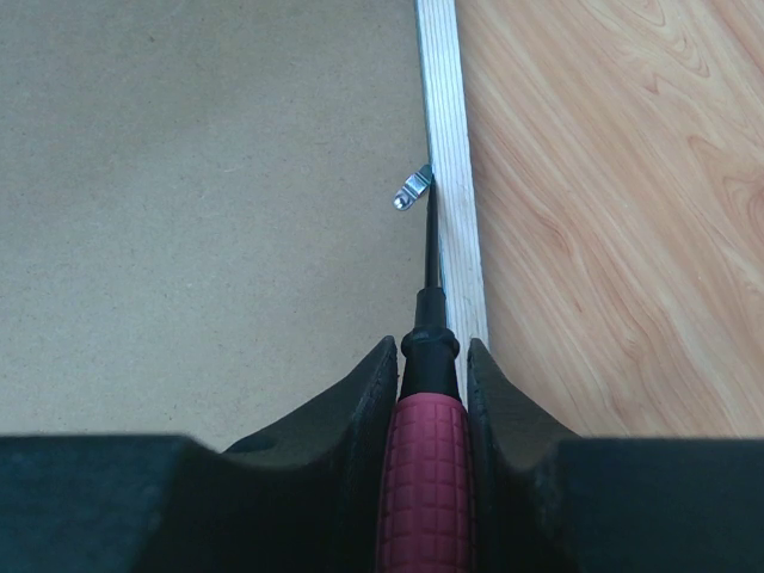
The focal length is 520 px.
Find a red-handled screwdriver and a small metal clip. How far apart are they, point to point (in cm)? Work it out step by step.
Red-handled screwdriver: at (425, 519), depth ≈ 9.8 cm
Small metal clip: at (418, 182), depth ≈ 21.1 cm
Difference across the image ≈ 8.8 cm
Depth difference = 21.1 - 9.8 = 11.3 cm
Straight-line distance = √(difference across the image² + depth difference²) = √(8.8² + 11.3²) = 14.3 cm
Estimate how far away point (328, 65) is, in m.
0.214
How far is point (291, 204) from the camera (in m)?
0.206
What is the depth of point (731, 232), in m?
0.232
